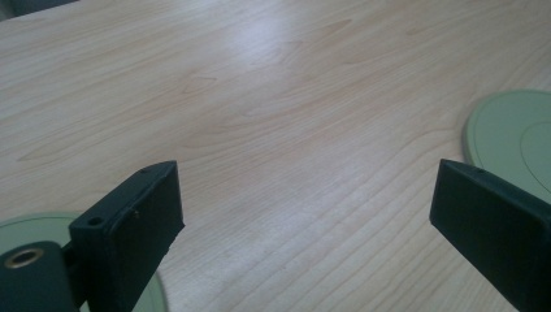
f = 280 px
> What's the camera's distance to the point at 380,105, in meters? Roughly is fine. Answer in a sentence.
From the lens, the point at 380,105 is about 0.24 meters away.
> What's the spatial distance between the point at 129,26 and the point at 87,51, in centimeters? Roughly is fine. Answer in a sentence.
The Euclidean distance from the point at 129,26 to the point at 87,51 measures 5 centimeters.
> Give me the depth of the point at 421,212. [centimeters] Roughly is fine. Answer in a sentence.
The point at 421,212 is at a depth of 19 centimeters.
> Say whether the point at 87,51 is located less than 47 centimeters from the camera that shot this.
yes
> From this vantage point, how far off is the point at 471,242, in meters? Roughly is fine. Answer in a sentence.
The range from the camera to the point at 471,242 is 0.08 meters.
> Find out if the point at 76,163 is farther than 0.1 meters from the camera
yes
